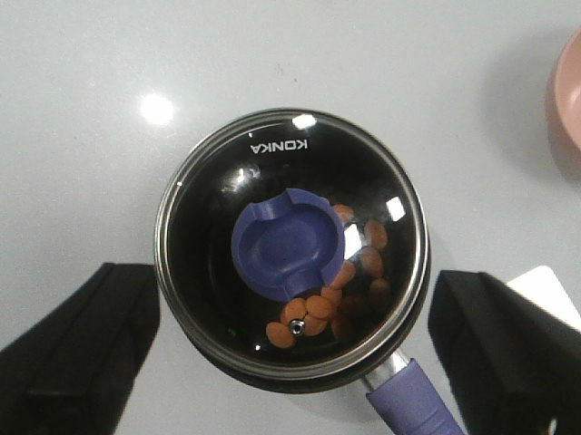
Query: Could a parallel gripper set to 200 mm close around the lid at (291, 235)?
Result: Yes.
Query: The round pink bowl and the lid at (291, 235): which one is nearer to the camera?
Result: lid
